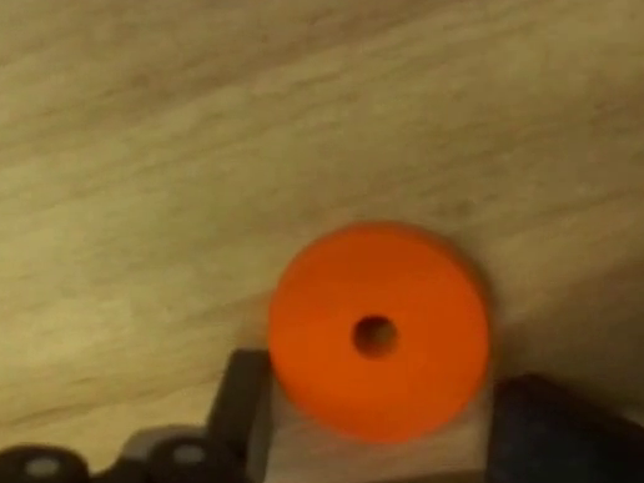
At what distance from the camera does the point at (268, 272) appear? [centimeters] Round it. Approx. 16 centimeters
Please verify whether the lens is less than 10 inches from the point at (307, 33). Yes
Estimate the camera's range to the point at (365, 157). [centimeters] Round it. Approx. 16 centimeters
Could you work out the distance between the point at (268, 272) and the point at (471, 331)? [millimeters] Approx. 36 millimeters
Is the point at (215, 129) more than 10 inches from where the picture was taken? No
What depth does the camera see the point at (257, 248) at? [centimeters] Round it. Approx. 16 centimeters
